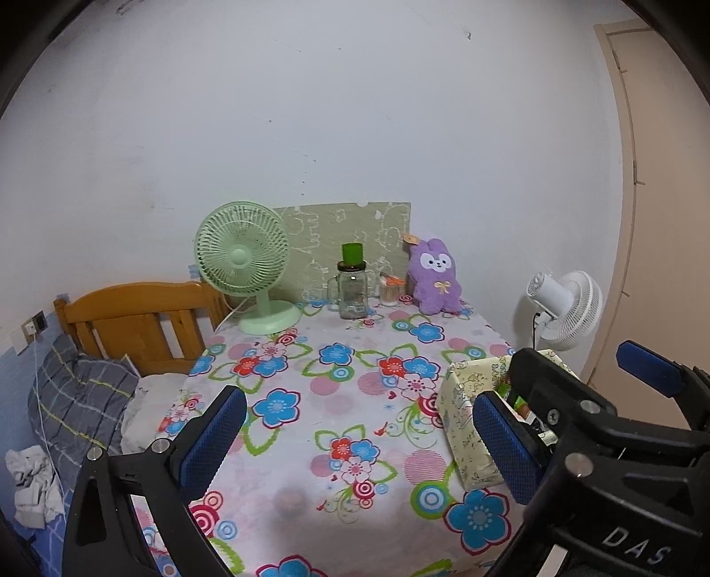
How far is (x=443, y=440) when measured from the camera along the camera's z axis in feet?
1.154

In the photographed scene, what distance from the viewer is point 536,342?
31.57 inches

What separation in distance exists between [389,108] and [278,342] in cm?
69.5

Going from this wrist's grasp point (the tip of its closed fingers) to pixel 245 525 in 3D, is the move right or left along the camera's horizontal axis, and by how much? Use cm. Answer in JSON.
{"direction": "left", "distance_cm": 13.4}

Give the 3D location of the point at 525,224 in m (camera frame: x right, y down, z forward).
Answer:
(0.580, -0.298, 0.786)

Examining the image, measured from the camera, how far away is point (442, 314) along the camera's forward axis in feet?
2.340

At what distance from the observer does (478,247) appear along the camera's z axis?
2.657 feet

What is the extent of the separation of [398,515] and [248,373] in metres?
0.387

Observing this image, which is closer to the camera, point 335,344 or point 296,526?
point 296,526

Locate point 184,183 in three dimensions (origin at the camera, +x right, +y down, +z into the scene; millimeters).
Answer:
(-511, -376, 623)

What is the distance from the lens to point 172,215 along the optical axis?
65.6cm

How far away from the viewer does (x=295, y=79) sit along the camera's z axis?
0.540 m

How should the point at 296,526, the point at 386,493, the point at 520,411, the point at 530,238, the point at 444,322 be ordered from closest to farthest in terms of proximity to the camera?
the point at 296,526 < the point at 386,493 < the point at 520,411 < the point at 444,322 < the point at 530,238

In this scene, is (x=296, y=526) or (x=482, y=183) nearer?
(x=296, y=526)

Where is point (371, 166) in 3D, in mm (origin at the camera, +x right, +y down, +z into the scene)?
(36, -397, 680)

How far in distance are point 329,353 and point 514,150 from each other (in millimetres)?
845

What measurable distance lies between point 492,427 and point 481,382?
313 millimetres

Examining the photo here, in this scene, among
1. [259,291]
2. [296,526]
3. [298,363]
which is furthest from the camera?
[259,291]

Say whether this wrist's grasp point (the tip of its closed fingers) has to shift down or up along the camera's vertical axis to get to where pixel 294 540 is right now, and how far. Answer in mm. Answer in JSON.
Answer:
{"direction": "down", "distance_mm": 224}

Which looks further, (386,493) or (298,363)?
(298,363)

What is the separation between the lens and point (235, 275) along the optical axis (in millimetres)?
537

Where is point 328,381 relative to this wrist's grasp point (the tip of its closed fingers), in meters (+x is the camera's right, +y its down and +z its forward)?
(-0.055, 0.094, 0.357)

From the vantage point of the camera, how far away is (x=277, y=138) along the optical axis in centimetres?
61.5

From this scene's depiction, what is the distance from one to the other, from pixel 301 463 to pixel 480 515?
0.799 ft

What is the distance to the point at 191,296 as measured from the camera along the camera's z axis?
0.734 m

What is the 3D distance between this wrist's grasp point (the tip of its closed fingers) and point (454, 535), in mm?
258

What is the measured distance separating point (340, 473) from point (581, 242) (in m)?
1.190
